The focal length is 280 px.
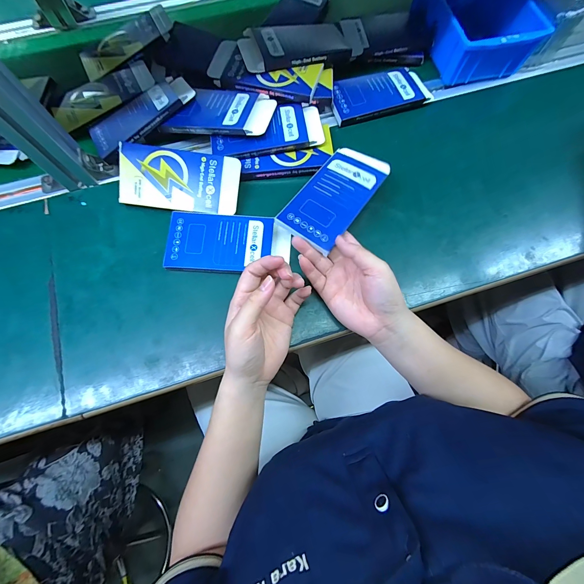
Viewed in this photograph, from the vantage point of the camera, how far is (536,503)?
17.1 cm

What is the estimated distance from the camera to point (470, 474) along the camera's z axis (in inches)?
7.99

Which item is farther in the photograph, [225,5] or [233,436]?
[225,5]

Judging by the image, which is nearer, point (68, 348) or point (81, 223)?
point (68, 348)

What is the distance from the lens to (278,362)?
0.307 meters

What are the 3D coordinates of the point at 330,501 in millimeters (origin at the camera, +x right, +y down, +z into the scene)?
(31, 171, 225)

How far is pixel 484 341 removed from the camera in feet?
2.122

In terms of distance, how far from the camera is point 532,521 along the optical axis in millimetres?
164

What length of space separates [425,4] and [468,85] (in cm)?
15.4

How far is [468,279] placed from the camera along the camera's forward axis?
1.165ft

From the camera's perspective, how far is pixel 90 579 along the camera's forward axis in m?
0.437

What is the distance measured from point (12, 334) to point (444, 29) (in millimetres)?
726

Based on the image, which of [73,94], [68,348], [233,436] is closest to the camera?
[233,436]

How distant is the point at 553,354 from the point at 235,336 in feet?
1.970

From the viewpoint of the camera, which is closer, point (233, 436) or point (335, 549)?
point (335, 549)

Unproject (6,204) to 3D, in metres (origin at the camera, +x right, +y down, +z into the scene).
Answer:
(-0.395, -0.122, 0.383)

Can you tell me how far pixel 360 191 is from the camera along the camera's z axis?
13.49 inches

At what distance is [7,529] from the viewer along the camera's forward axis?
1.293 feet

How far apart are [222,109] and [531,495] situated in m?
0.495

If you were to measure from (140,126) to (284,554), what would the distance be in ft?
1.608

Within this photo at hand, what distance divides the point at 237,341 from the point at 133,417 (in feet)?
1.590

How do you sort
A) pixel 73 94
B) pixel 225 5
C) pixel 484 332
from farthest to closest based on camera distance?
1. pixel 484 332
2. pixel 225 5
3. pixel 73 94

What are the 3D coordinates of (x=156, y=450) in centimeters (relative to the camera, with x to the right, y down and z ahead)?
(-42.3, 49.1, 86.1)
